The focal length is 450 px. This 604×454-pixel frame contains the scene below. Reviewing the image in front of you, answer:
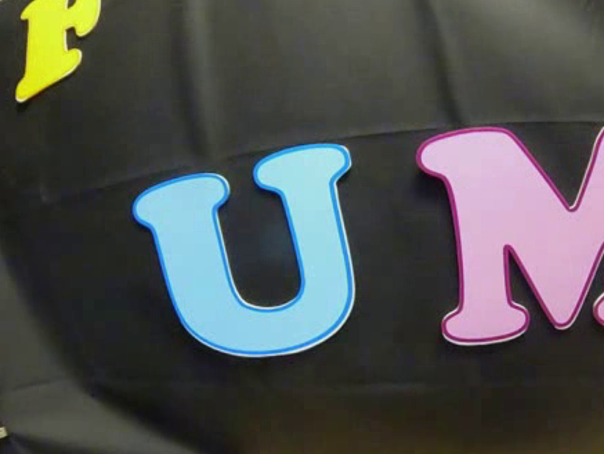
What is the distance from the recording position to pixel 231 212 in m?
0.616

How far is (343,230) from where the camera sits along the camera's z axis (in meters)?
0.576

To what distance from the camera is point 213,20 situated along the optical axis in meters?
0.611

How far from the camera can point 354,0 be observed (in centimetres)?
55.2

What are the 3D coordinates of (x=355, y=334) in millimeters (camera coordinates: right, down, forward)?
(75, 166, 590)

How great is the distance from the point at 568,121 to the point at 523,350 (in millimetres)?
348

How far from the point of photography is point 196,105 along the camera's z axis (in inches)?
24.44

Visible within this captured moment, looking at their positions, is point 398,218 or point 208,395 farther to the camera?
point 208,395

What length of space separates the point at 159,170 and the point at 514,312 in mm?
547

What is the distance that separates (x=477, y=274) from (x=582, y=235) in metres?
0.150

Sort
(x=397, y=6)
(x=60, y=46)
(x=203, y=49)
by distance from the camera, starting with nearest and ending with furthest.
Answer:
(x=397, y=6) → (x=203, y=49) → (x=60, y=46)

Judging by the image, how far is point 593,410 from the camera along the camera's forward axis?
19.69 inches

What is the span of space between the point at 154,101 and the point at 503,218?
20.89 inches

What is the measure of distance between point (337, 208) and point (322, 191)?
0.104 ft

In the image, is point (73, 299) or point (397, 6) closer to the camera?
point (397, 6)

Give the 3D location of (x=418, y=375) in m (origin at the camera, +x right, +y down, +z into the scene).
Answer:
(0.165, 0.231, 0.572)

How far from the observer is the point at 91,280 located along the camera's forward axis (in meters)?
0.705

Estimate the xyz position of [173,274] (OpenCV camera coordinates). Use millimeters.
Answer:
(-196, 77, 650)

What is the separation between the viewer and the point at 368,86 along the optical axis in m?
0.553

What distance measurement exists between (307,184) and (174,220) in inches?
8.19

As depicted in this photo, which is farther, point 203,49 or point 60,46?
point 60,46

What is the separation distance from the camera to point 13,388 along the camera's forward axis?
704 mm

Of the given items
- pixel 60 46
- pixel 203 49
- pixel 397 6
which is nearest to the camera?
pixel 397 6
